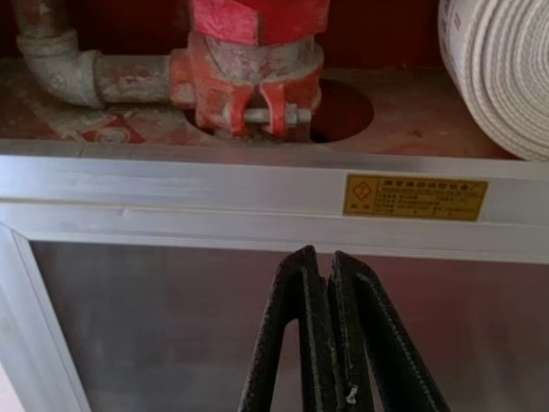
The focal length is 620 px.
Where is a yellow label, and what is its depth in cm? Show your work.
Location: (382, 196)
Opposite edges: (345, 193), (483, 201)
Apparent size = √((483 − 345)² + (201 − 193)²) = 138 px
Real size ≈ 9.1 cm
Depth = focal length × real size ÷ apparent size = 620 × 9.1 ÷ 138 = 40.9 cm
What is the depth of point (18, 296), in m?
0.510
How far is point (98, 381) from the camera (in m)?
0.593
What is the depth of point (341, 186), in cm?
41.0
